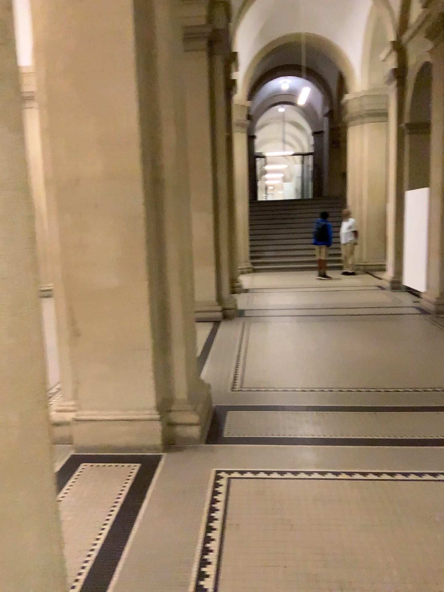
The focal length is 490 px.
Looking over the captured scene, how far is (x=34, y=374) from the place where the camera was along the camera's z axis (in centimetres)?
110

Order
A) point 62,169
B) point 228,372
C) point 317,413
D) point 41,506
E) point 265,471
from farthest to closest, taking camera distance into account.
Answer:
point 228,372, point 317,413, point 62,169, point 265,471, point 41,506

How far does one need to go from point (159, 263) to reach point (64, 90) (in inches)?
48.4

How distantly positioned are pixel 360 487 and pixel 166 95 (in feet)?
8.64

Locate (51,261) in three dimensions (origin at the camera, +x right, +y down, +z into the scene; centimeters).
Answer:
(-117, -22, 334)

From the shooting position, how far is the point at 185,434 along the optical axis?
3.35 metres

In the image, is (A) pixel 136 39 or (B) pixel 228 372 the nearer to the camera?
(A) pixel 136 39

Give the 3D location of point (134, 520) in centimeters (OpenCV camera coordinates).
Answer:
(-45, 115, 251)

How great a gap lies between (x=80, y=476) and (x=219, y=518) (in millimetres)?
979

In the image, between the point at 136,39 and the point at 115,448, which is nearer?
the point at 136,39

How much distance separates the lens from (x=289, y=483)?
2.81 m

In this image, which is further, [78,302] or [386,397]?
[386,397]

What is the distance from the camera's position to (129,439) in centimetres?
329

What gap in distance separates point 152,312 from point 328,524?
5.39 ft

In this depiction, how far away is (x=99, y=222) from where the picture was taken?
3.11 meters

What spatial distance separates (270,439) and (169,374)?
83 cm

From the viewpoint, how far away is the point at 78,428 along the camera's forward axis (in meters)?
3.31

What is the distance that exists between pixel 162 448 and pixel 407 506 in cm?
156

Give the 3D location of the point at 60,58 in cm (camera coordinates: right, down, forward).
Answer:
(-101, -147, 306)

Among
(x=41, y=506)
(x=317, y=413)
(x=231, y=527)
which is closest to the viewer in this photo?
(x=41, y=506)

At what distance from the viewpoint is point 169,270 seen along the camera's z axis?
3297mm

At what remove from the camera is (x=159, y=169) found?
10.4 ft

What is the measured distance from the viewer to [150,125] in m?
3.11
